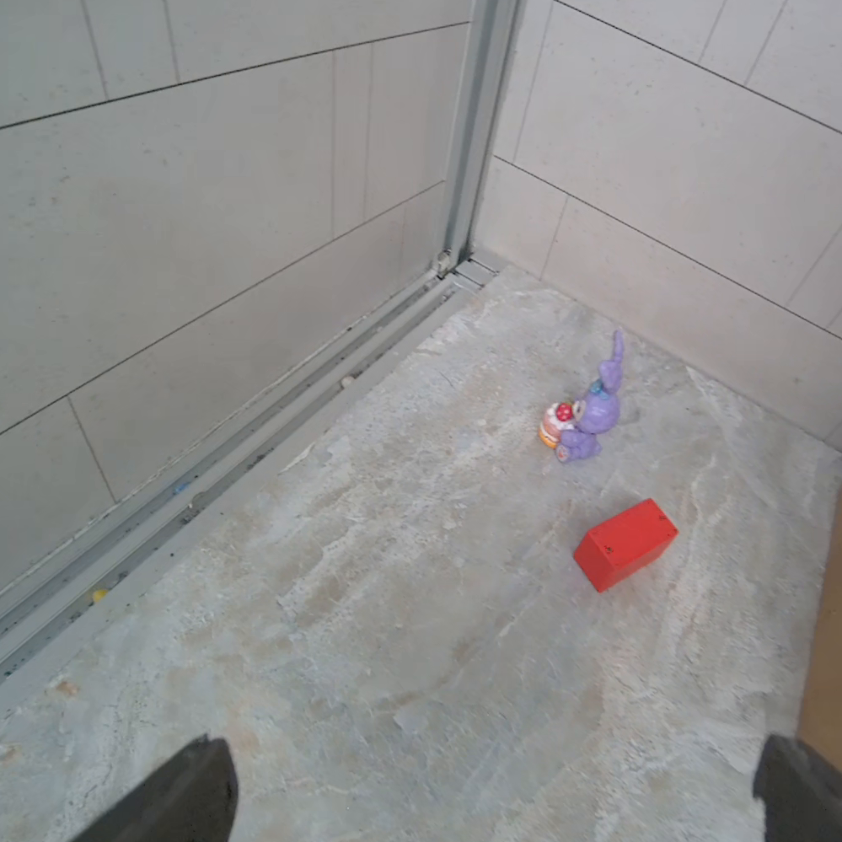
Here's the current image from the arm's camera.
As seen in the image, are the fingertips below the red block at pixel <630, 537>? yes
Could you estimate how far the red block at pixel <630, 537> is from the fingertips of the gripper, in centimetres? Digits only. 25.6
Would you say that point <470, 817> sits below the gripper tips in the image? yes
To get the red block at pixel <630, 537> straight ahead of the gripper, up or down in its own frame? down
